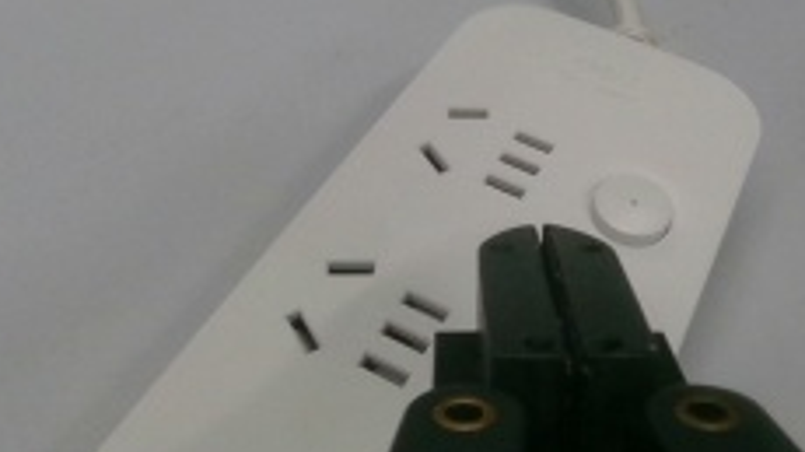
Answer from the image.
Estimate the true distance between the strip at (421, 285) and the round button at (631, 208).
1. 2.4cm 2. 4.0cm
2
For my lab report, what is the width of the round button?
1.4cm
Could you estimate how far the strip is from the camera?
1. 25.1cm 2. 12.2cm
2
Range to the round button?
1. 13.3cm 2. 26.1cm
1
